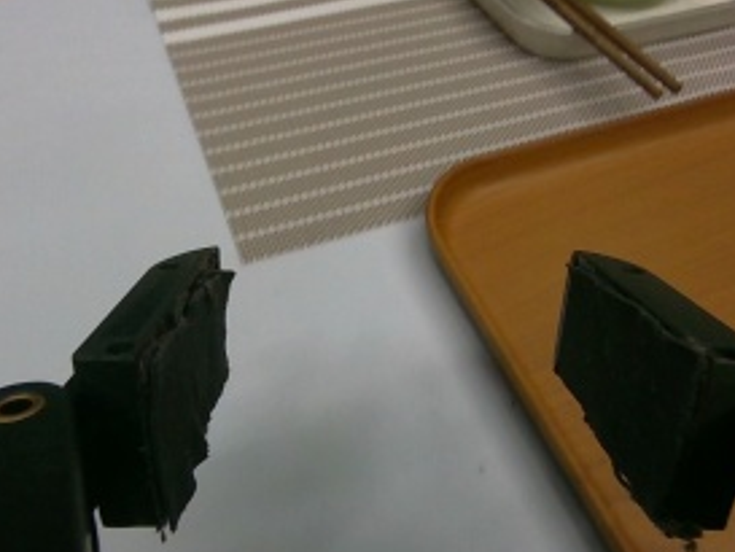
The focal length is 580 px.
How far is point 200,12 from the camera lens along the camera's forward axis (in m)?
0.303

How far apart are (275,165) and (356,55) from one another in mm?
87

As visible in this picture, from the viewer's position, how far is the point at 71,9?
0.302m

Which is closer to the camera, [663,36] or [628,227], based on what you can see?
[628,227]

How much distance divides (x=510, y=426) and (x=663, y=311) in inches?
3.88

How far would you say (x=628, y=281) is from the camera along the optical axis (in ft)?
0.303

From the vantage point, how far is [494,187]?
0.226 meters

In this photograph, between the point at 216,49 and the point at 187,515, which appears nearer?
the point at 187,515

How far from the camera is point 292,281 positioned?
200 mm

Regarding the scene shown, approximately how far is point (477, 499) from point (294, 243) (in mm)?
104

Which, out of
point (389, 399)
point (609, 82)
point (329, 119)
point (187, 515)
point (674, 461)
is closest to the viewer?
point (674, 461)

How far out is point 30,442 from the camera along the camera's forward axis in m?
0.061

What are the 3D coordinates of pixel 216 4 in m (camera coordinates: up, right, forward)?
(0.147, -0.082, 0.309)

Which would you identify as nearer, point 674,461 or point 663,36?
point 674,461

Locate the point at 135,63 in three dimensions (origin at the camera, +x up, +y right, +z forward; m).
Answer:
(0.102, -0.112, 0.273)

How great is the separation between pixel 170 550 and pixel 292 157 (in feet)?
0.494

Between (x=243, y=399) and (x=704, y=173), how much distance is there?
198 millimetres

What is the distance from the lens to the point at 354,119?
25.3 centimetres

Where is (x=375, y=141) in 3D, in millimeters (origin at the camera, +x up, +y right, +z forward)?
(57, 3, 246)

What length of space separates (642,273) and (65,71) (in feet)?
0.891

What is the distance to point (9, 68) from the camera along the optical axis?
10.55 inches

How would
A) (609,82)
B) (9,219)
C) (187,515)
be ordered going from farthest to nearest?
(609,82), (9,219), (187,515)

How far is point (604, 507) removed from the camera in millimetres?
146
